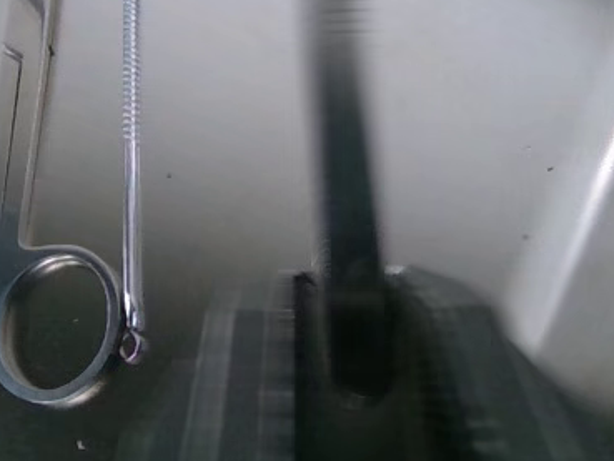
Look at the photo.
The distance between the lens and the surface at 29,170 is thirteen centimetres.
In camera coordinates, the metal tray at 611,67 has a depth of twelve centimetres.
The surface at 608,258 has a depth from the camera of eleven centimetres.
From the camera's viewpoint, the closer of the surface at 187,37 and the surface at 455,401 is the surface at 455,401.
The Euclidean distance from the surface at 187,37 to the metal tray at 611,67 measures eight centimetres.
